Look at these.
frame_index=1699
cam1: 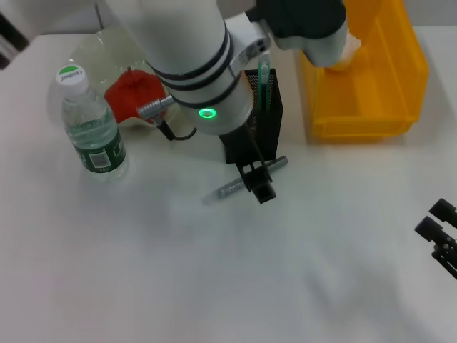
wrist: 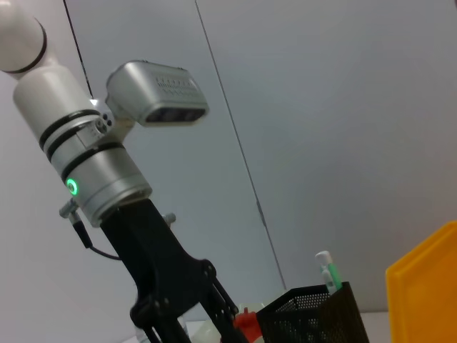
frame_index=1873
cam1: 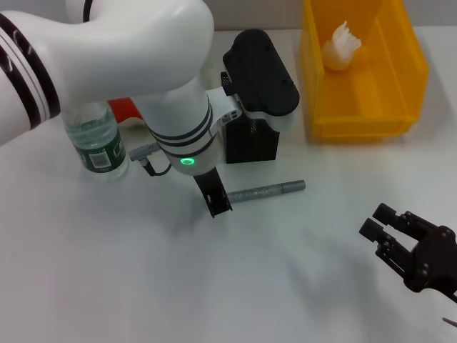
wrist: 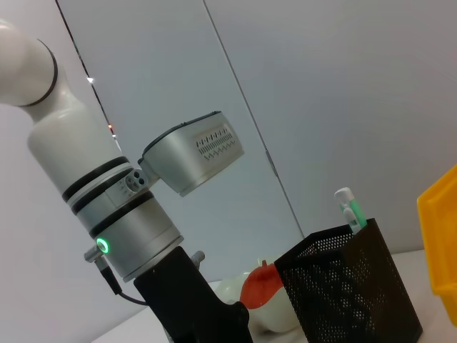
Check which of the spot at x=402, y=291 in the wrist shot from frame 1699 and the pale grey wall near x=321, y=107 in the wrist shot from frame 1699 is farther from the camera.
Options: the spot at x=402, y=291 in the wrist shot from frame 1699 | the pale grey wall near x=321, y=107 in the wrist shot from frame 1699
the pale grey wall near x=321, y=107 in the wrist shot from frame 1699
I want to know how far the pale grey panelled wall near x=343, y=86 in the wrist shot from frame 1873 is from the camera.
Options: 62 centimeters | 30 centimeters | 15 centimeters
62 centimeters
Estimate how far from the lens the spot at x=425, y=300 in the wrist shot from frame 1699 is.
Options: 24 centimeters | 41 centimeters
41 centimeters
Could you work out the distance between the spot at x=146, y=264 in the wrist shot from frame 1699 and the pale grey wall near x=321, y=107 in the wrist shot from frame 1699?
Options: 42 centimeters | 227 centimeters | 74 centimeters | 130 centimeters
42 centimeters
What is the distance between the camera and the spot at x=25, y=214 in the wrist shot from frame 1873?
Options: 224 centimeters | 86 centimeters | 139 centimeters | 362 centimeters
86 centimeters
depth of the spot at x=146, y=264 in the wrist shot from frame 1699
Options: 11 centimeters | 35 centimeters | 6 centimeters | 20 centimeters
35 centimeters
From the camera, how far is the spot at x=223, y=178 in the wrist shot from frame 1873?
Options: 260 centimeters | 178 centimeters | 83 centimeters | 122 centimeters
83 centimeters
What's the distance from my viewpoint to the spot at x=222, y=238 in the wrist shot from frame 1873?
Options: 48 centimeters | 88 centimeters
88 centimeters
